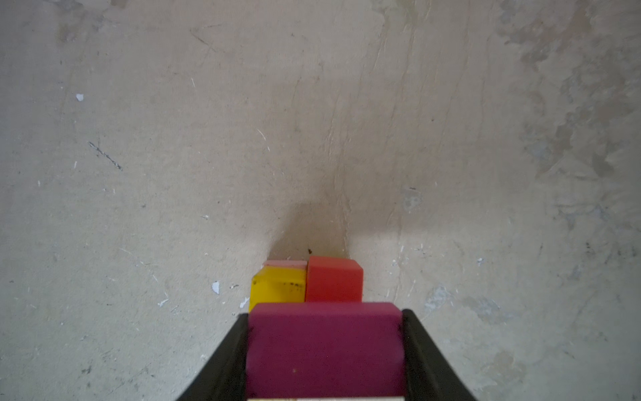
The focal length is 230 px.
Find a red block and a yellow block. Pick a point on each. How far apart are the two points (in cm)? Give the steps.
Red block: pixel (335, 274), depth ~ 11.7 cm
Yellow block: pixel (277, 283), depth ~ 11.7 cm
Difference in the image plane ~ 3.0 cm
Depth difference = 11.7 - 11.7 = 0.0 cm
Distance = sqrt(difference in the image plane**2 + depth difference**2) = sqrt(3.0**2 + 0.0**2) = 3.0 cm
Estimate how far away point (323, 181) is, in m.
0.167
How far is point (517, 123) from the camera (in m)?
0.177
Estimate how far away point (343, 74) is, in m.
0.175
